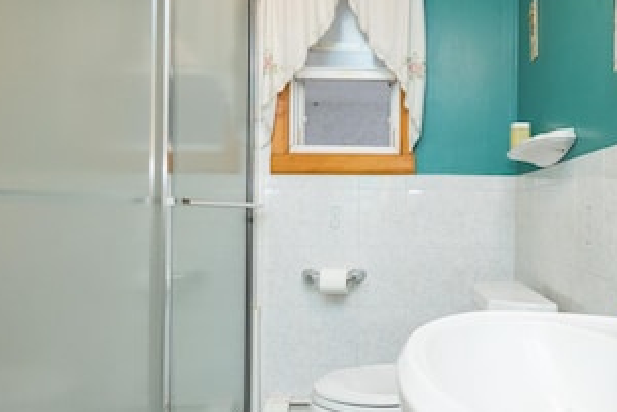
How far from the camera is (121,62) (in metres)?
1.32

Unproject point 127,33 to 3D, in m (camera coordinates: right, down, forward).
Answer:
(-0.38, -0.39, 1.35)

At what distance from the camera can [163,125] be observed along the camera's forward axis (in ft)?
5.03

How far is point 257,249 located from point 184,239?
655mm

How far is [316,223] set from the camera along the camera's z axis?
228 centimetres

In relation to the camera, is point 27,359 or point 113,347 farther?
point 113,347

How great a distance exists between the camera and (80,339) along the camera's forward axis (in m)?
1.19

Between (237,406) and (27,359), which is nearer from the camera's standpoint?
(27,359)

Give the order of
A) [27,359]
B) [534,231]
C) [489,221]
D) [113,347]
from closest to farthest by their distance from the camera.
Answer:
[27,359]
[113,347]
[534,231]
[489,221]

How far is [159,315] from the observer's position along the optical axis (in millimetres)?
1536

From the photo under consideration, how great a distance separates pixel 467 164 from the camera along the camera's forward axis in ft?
7.19

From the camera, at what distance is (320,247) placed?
7.48 ft

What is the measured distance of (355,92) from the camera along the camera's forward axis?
2354mm

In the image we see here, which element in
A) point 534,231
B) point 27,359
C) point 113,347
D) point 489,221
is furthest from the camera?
point 489,221

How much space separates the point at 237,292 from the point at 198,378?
1.40 feet

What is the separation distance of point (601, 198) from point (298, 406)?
1523 millimetres

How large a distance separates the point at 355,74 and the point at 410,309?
102cm

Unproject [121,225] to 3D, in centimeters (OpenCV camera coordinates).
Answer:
(-39, 4, 134)

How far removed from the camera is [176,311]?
1.65 m

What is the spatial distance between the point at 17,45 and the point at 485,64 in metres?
1.73

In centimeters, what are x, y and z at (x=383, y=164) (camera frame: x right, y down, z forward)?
(33, -17, 223)

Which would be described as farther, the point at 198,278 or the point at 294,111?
the point at 294,111

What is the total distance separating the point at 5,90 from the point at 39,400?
0.52 m
